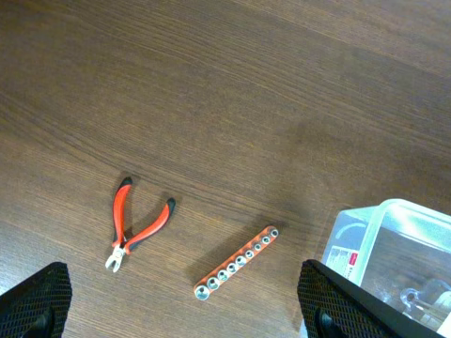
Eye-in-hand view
**Question:** From the wrist camera's view, which side of the orange socket rail @ [235, 263] faces toward the gripper: right or left?
**Answer:** Left.

**Question:** Printed on a clear overhead transparency and flipped over, which side of the pliers @ [122, 245] would the orange socket rail @ [235, 263] show up on, right or left?
**Answer:** Left.

**Question:** Between saying the pliers @ [122, 245] is on the photo's right and saying it is on the photo's left, which is the mistake, the first or the second?
**Answer:** The first.

